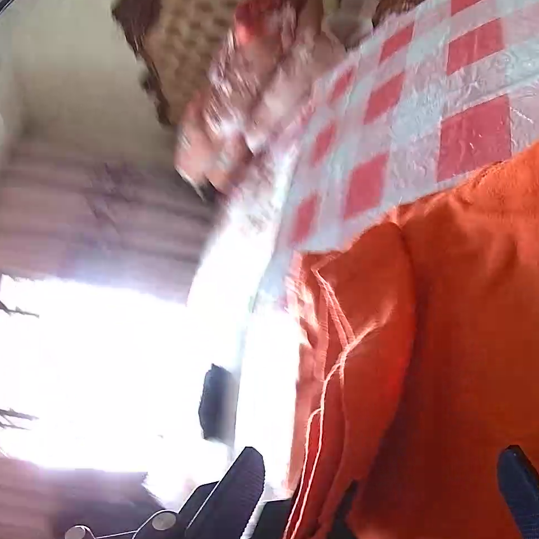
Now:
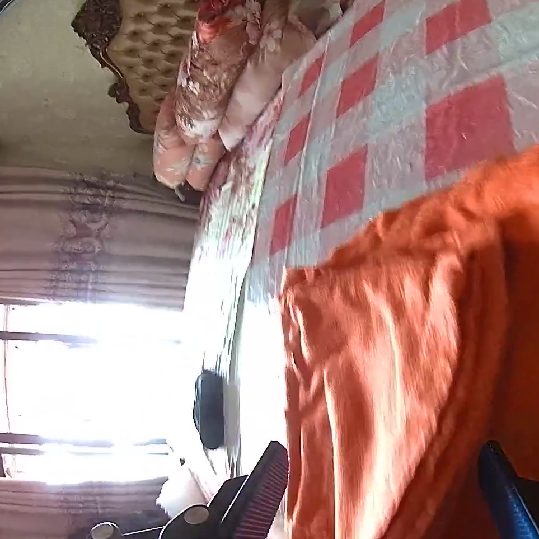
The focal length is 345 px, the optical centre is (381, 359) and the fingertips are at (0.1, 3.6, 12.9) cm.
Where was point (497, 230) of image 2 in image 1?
[488, 219]
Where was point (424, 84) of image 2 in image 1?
[442, 100]
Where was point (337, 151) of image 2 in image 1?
[361, 155]
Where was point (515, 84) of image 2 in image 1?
[518, 103]
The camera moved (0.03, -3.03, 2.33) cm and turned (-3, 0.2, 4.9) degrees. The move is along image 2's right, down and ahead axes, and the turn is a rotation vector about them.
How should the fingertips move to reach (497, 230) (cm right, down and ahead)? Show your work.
Match in image 1: (488, 219)
Lens distortion: too large to triangulate
Depth by eye ≈ 12.3 cm
Right of the camera ≈ 4.5 cm
Down from the camera ≈ -5.0 cm
Offset = (right, down, depth) - fingertips = (4.5, -5.0, 12.3) - (0.1, 3.6, 12.9) = (4.4, -8.6, -0.6) cm
Between the fingers? no
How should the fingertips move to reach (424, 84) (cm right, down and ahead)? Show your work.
Match in image 1: (442, 100)
Lens distortion: too large to triangulate
Depth by eye ≈ 17.3 cm
Right of the camera ≈ 2.9 cm
Down from the camera ≈ -18.2 cm
Offset = (right, down, depth) - fingertips = (2.9, -18.2, 17.3) - (0.1, 3.6, 12.9) = (2.8, -21.8, 4.4) cm
Between the fingers? no
